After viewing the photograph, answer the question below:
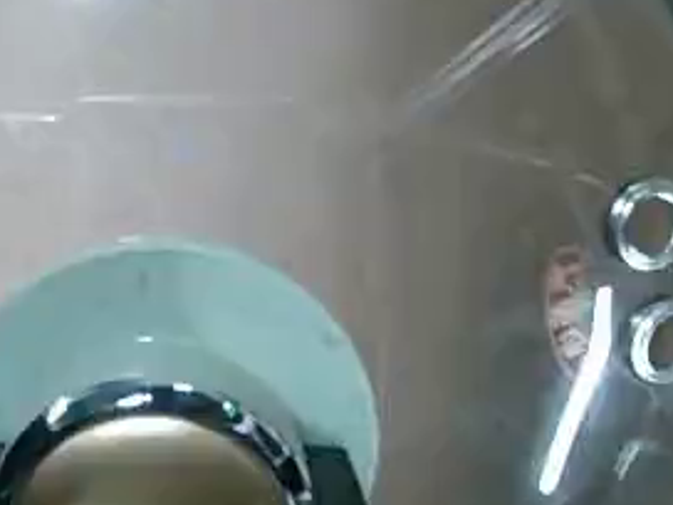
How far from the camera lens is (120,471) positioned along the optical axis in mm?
131

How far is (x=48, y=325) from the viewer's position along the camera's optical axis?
5.96 inches

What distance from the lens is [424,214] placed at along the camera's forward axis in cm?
37.5

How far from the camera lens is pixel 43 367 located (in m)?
0.148

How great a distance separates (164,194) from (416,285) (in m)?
0.107

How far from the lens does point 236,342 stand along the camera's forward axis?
154mm

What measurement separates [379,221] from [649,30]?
189 mm

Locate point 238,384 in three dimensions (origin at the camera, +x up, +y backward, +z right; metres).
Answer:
(-0.020, -0.145, -0.015)

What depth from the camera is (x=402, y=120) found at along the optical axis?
36.4 centimetres

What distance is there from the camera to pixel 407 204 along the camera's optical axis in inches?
14.87

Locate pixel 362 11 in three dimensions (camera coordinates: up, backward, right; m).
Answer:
(0.087, -0.342, 0.009)

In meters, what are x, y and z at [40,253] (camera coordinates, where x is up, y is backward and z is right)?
(0.000, -0.388, -0.122)

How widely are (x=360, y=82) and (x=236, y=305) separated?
0.722 feet

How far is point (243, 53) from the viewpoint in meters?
0.355

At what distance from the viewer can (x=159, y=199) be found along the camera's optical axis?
388 mm
